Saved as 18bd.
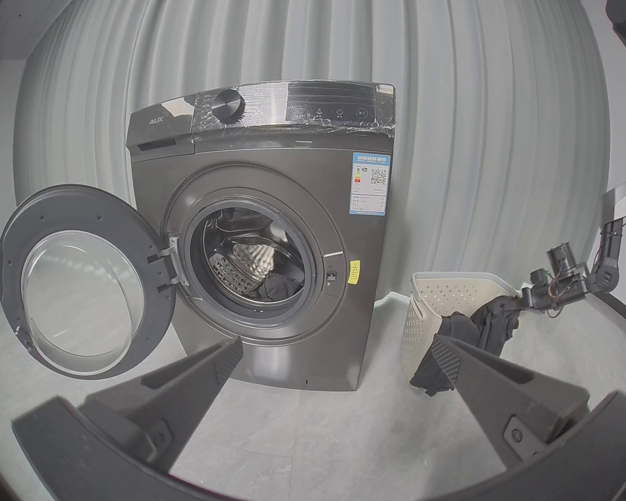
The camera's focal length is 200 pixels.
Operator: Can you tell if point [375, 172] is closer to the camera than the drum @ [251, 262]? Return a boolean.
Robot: true
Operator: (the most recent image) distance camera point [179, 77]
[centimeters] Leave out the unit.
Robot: 67.1
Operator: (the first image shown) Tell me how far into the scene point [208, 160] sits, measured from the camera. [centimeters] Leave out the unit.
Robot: 35.1
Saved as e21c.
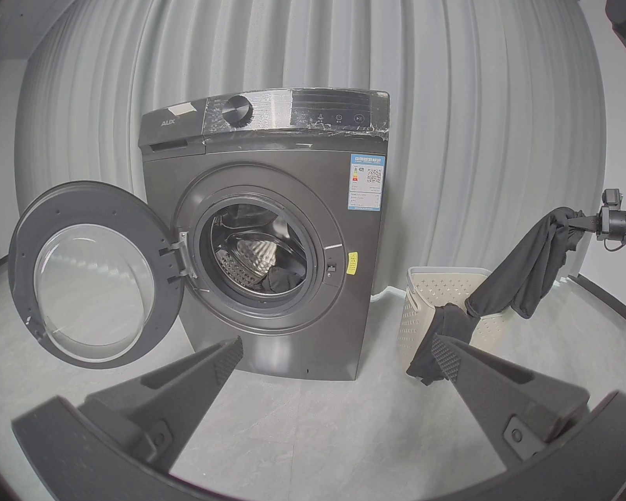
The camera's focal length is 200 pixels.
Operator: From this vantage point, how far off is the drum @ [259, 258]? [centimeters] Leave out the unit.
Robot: 81.0
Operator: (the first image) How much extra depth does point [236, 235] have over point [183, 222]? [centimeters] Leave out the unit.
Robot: 32.1
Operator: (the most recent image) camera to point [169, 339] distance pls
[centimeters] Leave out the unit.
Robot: 77.9
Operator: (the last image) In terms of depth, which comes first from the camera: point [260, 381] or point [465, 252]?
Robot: point [260, 381]
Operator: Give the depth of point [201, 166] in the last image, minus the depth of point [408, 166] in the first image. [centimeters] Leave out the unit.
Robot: -42.2
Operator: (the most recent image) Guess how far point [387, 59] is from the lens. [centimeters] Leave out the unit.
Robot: 63.6
